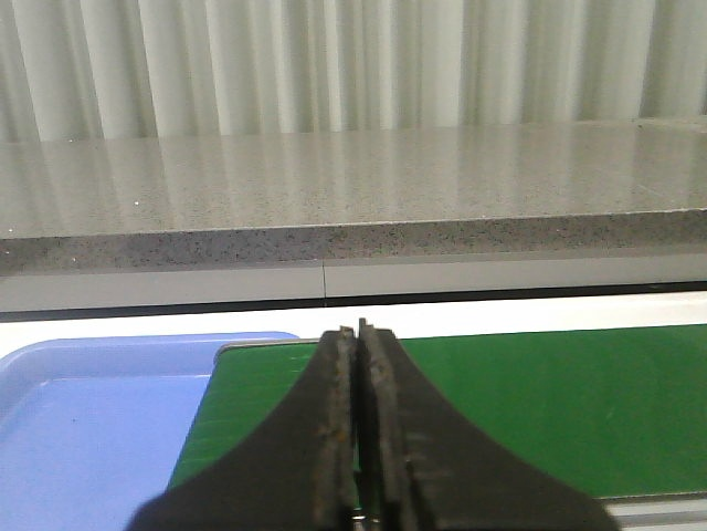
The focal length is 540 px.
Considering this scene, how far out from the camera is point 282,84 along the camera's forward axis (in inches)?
40.47

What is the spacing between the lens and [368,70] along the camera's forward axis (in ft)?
3.448

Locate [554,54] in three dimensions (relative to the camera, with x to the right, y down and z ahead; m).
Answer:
(0.387, -0.360, 1.058)

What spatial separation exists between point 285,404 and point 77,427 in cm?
40.1

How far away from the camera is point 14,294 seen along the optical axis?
1.893 ft

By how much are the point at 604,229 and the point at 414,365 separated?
52.7 centimetres

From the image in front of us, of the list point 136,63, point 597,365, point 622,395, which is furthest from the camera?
point 136,63

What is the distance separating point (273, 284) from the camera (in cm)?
58.3

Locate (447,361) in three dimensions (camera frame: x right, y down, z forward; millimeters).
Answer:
(62, 80, 362)

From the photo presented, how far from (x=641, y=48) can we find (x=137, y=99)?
0.977 metres

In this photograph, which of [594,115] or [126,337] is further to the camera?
[594,115]

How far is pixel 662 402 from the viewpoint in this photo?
0.315 metres

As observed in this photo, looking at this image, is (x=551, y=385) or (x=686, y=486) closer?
(x=686, y=486)

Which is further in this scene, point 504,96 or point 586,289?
point 504,96

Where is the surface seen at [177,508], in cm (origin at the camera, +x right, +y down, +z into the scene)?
(-1.8, 2.7, 5.5)

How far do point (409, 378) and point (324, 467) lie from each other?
2.9 centimetres

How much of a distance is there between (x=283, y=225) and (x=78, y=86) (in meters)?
0.739

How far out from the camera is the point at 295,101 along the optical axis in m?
1.050

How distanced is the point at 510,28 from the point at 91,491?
100.2 cm

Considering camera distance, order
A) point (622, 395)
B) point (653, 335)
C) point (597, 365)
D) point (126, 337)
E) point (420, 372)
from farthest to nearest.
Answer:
point (126, 337), point (653, 335), point (597, 365), point (622, 395), point (420, 372)

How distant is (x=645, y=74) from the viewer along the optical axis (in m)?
1.070

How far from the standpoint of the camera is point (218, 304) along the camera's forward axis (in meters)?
0.592

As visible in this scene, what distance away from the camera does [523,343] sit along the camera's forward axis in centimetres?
37.7
